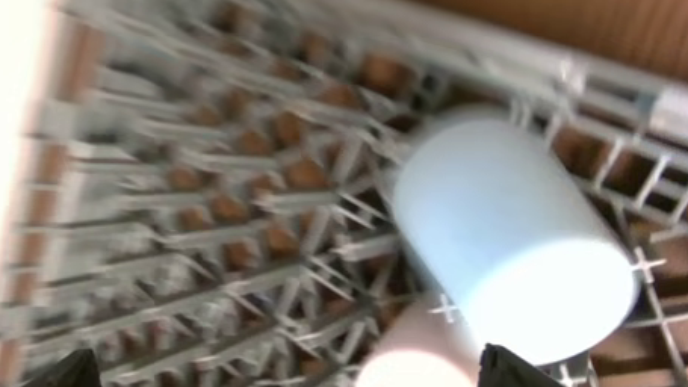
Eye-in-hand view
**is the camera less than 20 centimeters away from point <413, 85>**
nope

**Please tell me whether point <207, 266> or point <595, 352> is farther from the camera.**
point <207, 266>

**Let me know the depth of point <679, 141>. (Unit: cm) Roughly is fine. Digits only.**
24

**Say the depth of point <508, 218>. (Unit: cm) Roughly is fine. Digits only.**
19

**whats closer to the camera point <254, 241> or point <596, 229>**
point <596, 229>

